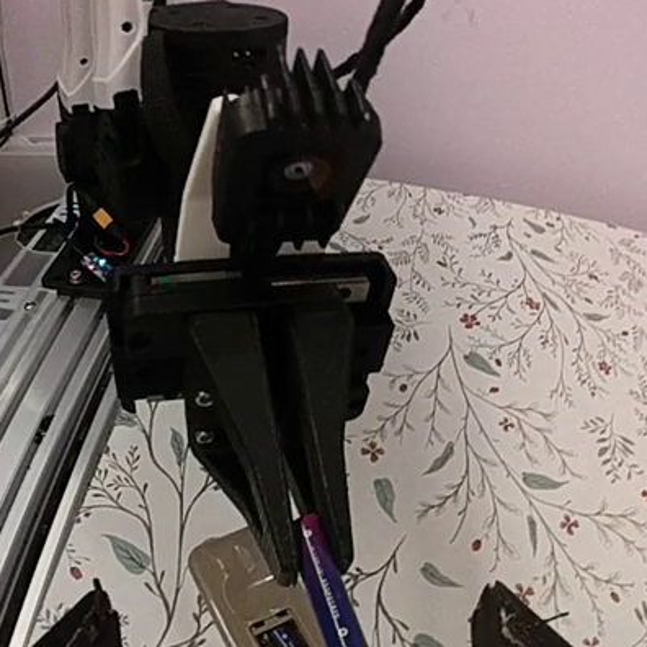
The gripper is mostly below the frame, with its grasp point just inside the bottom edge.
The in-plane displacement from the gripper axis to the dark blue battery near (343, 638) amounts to 1.2cm to the right and 2.7cm down.
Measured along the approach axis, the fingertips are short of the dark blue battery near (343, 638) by 1.3cm.
